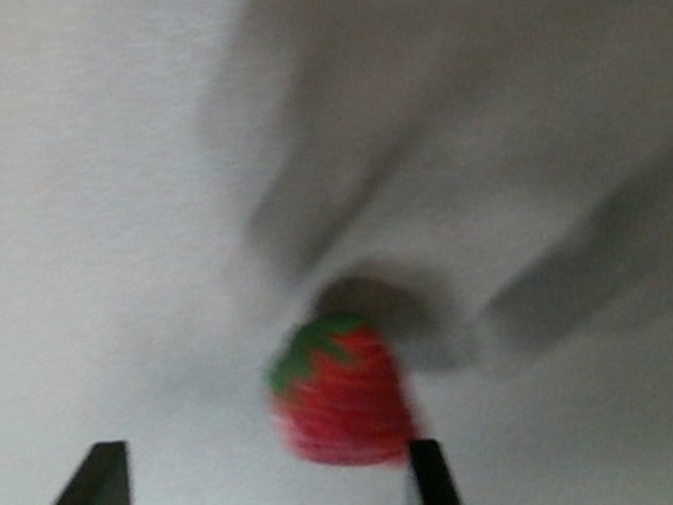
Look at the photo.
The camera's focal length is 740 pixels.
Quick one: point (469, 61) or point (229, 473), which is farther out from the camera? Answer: Point (229, 473)
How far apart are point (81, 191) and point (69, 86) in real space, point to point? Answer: Around 1.1 inches
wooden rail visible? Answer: No
